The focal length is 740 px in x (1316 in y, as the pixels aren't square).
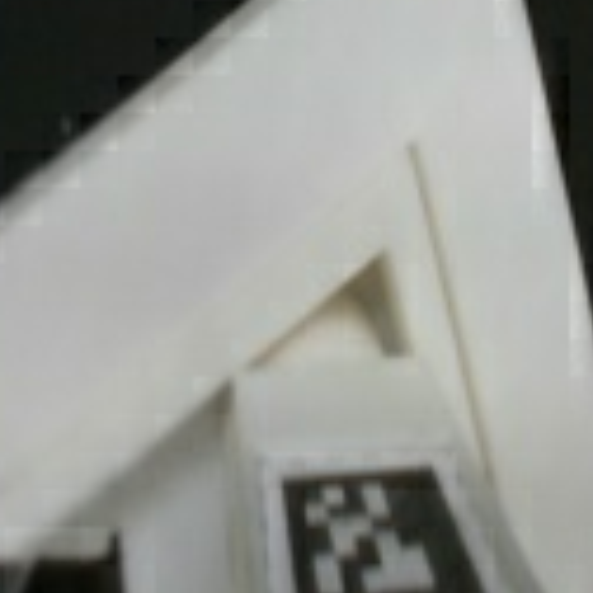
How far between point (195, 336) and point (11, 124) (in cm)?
4.6

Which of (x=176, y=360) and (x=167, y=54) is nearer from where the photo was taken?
(x=176, y=360)

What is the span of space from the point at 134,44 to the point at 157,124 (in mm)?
30

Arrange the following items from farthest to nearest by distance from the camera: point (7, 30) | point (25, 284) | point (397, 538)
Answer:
point (7, 30)
point (25, 284)
point (397, 538)

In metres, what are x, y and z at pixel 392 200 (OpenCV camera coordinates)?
(0.015, -0.008, 0.115)

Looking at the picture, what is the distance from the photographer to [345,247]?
4.54 inches

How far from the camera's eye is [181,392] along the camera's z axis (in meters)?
0.116

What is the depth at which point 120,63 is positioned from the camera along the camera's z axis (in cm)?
13.5

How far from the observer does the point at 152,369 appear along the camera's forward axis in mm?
114

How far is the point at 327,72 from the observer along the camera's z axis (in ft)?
0.364

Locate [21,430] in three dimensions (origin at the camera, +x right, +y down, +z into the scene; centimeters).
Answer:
(-4.1, 1.1, 11.3)

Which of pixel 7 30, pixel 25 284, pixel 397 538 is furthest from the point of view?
pixel 7 30

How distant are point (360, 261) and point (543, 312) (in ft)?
0.103

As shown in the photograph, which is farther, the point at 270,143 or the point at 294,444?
the point at 270,143

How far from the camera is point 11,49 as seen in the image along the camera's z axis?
5.20 inches

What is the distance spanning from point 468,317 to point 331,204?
0.025 metres

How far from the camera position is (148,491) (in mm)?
147

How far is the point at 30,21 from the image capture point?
0.132m

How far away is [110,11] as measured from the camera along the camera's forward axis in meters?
0.133

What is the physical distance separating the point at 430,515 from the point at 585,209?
87 millimetres

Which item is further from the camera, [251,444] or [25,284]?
[25,284]

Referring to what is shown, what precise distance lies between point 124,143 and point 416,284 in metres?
0.047

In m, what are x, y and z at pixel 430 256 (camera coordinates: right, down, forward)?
(0.021, -0.004, 0.117)
